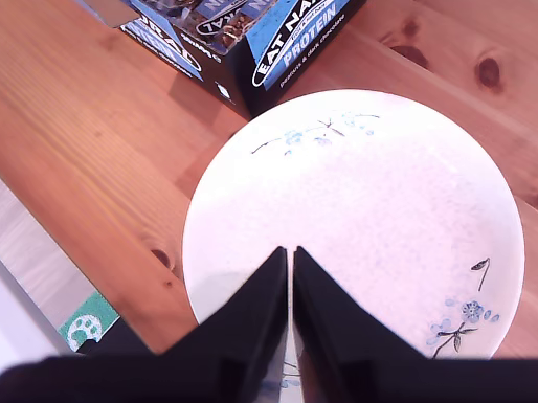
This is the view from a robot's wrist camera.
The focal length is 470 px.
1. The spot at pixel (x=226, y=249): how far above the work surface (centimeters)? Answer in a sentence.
Relative to the work surface, the height of the spot at pixel (x=226, y=249) is 1.7 centimetres.
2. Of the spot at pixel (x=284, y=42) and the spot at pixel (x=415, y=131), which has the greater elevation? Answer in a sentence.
Of the spot at pixel (x=284, y=42) and the spot at pixel (x=415, y=131), the spot at pixel (x=284, y=42) is higher.
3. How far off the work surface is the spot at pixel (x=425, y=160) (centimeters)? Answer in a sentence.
The spot at pixel (x=425, y=160) is 1.5 centimetres above the work surface.
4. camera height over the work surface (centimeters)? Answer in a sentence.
The camera is 30.6 centimetres above the work surface.
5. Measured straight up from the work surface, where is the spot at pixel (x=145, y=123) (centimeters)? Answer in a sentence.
The spot at pixel (x=145, y=123) is 0.0 centimetres above the work surface.
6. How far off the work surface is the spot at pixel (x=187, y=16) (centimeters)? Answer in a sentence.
The spot at pixel (x=187, y=16) is 4.3 centimetres above the work surface.
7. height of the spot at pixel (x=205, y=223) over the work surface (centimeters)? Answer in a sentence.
The spot at pixel (x=205, y=223) is 2.9 centimetres above the work surface.
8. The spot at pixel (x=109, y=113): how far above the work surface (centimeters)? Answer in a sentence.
The spot at pixel (x=109, y=113) is 0.0 centimetres above the work surface.
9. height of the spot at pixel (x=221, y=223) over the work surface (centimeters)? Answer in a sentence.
The spot at pixel (x=221, y=223) is 2.2 centimetres above the work surface.
